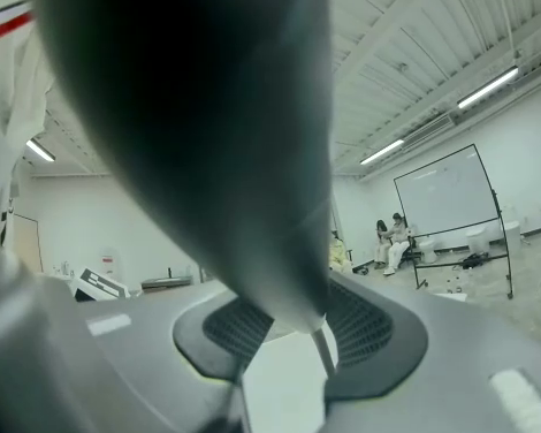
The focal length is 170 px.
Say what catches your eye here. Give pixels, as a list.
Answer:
- small sign [99,282]

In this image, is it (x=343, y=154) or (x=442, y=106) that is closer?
(x=442, y=106)

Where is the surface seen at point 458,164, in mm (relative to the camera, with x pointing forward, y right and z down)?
(1181, 2076, -503)

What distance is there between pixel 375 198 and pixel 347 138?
96.19 inches

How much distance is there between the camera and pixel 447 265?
148.0cm

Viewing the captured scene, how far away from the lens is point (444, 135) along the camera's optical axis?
82.14 inches

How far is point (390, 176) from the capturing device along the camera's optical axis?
151.57 inches

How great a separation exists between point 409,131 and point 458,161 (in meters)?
2.019

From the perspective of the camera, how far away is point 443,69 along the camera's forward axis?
1.038 m

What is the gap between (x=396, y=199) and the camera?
377.4 centimetres

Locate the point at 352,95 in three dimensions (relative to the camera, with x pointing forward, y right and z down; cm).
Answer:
(176.0, 105.4, -159.7)

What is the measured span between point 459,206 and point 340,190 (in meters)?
3.249

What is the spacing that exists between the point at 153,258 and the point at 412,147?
223.22 inches

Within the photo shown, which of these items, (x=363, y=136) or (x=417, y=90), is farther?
(x=363, y=136)

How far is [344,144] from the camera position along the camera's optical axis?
3.087m

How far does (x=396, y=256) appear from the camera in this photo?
117.28 inches

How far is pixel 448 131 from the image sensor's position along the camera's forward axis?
1.990m

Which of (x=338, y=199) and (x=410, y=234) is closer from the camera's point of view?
(x=410, y=234)
